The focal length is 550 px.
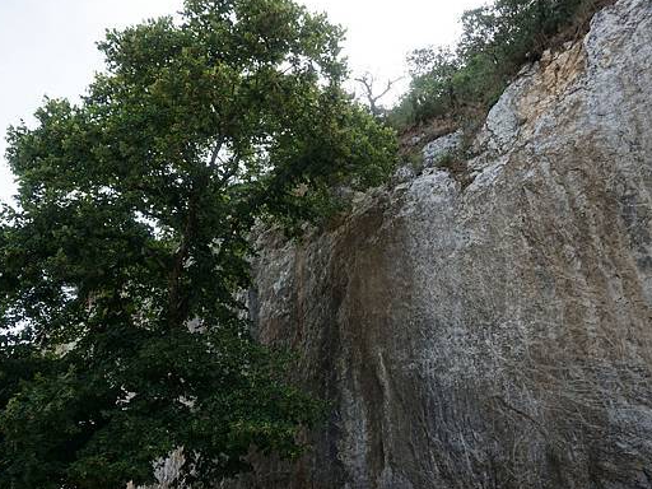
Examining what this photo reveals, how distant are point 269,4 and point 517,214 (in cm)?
582

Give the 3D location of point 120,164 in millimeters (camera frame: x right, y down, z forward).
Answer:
(-3594, -1391, 9466)

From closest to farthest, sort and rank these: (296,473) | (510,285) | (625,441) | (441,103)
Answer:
1. (625,441)
2. (510,285)
3. (296,473)
4. (441,103)

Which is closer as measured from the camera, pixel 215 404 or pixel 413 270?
pixel 215 404

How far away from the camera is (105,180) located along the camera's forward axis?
9.69m

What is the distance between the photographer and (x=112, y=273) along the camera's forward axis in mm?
10051

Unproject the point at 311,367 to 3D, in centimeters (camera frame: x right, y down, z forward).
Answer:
(-32, 266, 1184)

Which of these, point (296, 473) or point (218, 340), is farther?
point (296, 473)

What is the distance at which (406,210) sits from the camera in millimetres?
11434

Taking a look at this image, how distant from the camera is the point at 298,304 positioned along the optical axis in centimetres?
1300

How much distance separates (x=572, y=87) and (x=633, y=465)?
6174 mm

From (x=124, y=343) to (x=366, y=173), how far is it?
5.57 meters

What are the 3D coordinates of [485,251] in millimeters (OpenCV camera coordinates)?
(2799, 123, 9736)

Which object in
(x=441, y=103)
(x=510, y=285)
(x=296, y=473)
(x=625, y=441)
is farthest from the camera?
(x=441, y=103)

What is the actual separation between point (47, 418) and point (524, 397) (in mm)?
7036

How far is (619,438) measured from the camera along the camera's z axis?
768 centimetres

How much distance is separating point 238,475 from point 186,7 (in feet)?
32.7

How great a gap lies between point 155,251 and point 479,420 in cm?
642

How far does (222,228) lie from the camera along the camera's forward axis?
10808 mm

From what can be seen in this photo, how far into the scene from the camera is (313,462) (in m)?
11.0

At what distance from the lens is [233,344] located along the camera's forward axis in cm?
941

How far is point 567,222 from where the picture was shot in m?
8.93

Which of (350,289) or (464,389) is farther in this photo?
(350,289)
